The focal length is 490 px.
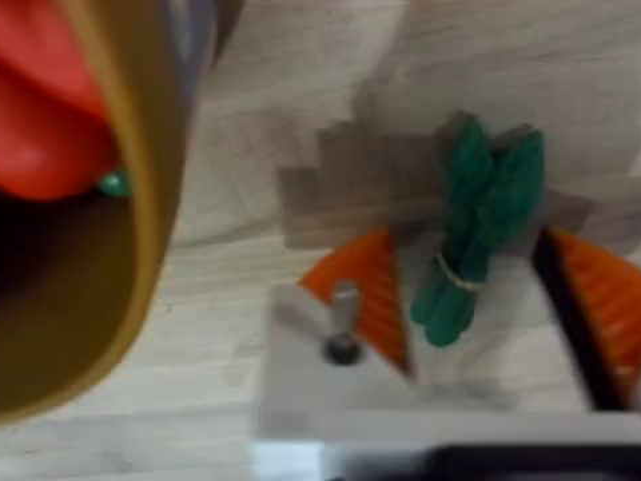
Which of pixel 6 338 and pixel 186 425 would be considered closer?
pixel 6 338

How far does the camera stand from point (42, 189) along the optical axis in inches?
3.84

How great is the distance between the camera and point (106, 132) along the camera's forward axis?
9.9cm

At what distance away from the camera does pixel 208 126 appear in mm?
168

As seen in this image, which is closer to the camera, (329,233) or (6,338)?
(6,338)

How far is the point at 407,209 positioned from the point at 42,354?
13.1 centimetres

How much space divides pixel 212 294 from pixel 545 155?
14.8cm

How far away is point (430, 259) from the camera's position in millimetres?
204

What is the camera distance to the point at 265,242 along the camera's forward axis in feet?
0.66

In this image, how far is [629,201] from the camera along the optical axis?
184 millimetres

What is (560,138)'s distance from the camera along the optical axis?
16.8cm

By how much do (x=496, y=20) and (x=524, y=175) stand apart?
48mm

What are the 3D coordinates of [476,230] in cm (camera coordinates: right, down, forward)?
(5.5, -0.4, 17.0)

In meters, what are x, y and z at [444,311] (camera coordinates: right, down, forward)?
(0.051, 0.030, 0.198)

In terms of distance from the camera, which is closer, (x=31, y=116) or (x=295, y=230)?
(x=31, y=116)

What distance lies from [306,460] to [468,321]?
0.12m

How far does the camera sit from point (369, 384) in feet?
0.36
